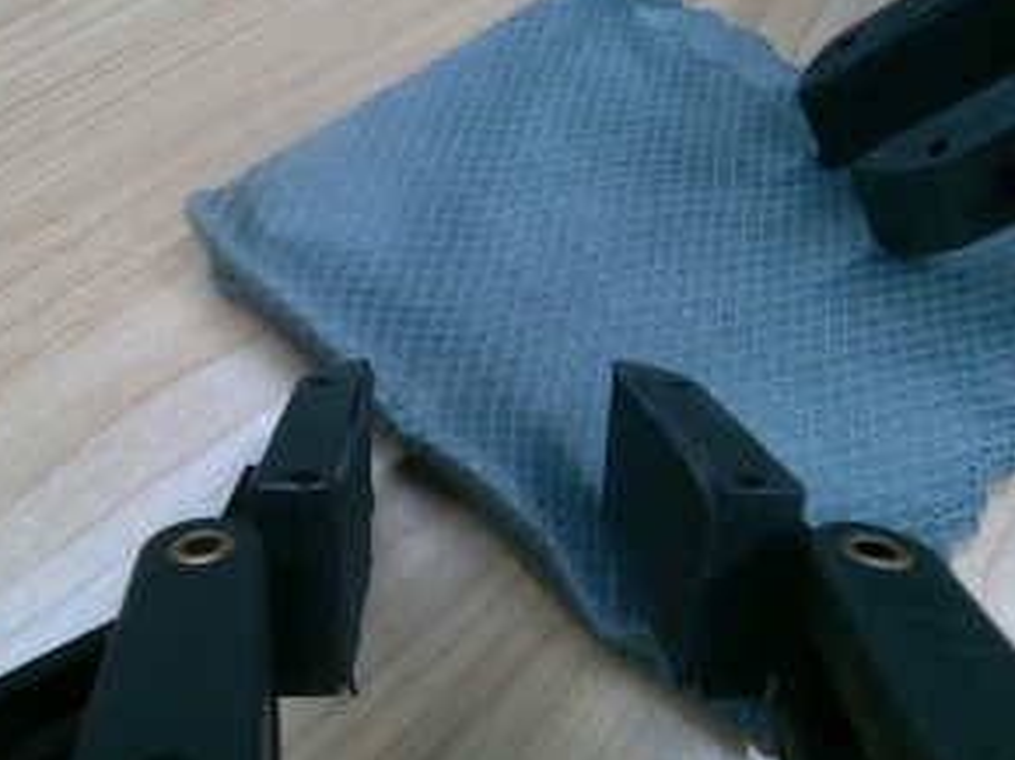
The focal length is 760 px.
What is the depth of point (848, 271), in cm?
13.6
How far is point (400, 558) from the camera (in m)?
0.108
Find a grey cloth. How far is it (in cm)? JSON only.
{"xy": [568, 211], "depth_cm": 14.0}
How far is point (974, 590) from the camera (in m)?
0.108
